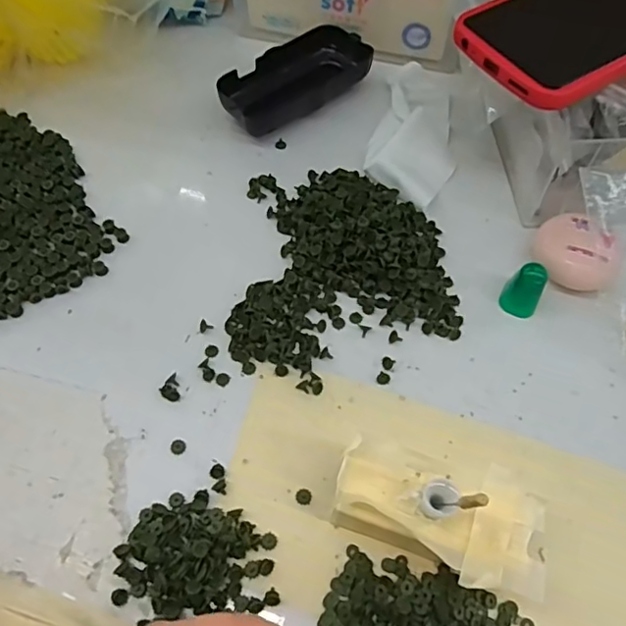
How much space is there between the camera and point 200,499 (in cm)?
26.1

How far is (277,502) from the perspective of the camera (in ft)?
0.864

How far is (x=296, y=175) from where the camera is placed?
14.39 inches

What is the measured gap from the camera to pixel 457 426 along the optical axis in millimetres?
284

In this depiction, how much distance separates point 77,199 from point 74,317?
8.3cm

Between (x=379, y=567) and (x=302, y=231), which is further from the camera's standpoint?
(x=302, y=231)

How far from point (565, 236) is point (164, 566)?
26.9 centimetres

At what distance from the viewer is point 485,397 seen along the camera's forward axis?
0.957ft

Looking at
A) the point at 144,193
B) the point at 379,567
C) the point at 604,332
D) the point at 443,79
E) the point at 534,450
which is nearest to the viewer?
the point at 379,567

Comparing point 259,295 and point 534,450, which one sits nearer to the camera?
point 534,450

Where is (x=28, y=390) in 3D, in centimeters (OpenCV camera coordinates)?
(-14.7, 4.0, 29.0)

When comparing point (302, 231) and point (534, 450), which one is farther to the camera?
point (302, 231)

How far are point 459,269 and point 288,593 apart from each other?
19.7cm

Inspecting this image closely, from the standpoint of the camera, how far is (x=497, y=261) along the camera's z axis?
33.6 centimetres

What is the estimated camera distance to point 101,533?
0.256 m

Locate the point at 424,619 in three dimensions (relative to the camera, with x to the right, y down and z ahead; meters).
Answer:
(0.047, 0.129, 0.235)

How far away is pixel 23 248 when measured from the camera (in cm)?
32.6

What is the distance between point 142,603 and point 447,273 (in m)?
0.230

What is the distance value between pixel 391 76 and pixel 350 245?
15.9 cm

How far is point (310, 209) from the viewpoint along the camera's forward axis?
338 millimetres

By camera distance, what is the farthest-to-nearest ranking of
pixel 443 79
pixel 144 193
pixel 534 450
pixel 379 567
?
pixel 443 79
pixel 144 193
pixel 534 450
pixel 379 567

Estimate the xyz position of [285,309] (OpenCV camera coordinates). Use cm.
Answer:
(-1.6, -0.2, 31.2)

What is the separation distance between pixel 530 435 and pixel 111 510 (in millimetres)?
207
